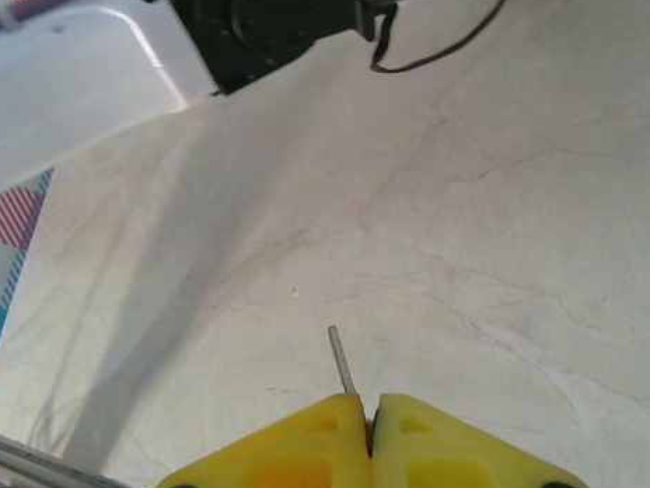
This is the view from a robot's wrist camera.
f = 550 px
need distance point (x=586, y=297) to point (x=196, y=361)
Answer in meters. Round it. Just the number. 0.31
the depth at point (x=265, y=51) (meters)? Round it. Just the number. 0.23
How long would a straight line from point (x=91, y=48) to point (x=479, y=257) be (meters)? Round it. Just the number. 0.23
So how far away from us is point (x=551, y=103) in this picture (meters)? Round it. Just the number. 0.32
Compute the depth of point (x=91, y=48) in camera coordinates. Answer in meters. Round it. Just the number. 0.21
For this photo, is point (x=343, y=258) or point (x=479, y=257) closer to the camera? point (x=479, y=257)
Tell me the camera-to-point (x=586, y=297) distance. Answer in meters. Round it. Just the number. 0.27
